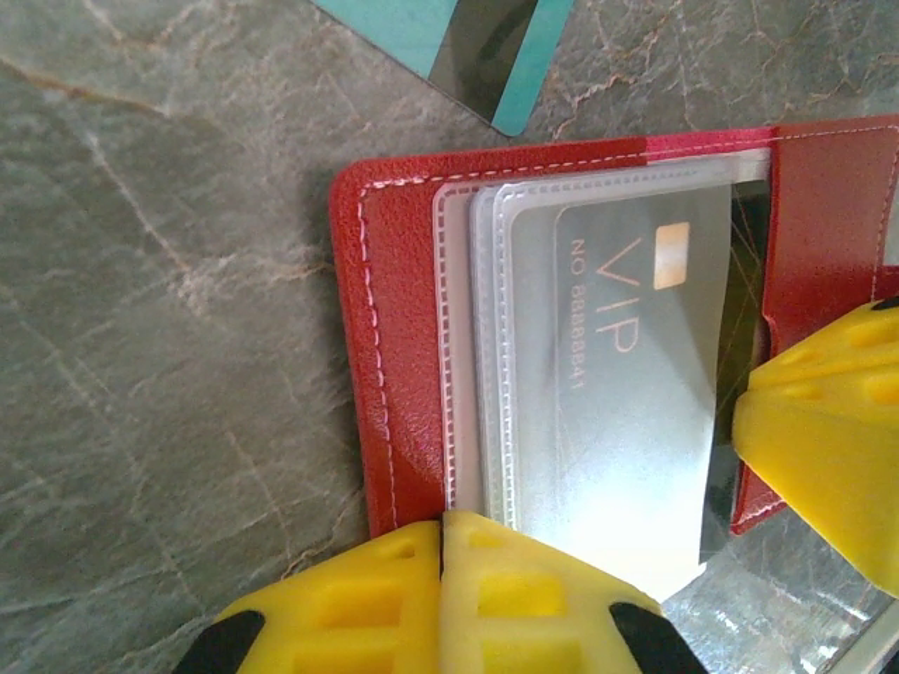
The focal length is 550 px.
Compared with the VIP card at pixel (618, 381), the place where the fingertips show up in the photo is lower.
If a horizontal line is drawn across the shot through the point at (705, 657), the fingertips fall above it.
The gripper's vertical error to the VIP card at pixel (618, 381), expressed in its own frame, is 2.1 centimetres up.
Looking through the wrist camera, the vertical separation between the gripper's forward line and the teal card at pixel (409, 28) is 7.7 centimetres up.
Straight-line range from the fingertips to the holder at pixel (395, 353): 3.7 centimetres.
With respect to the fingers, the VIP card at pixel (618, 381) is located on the right.
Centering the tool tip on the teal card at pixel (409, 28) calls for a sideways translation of 0.6 centimetres to the left.
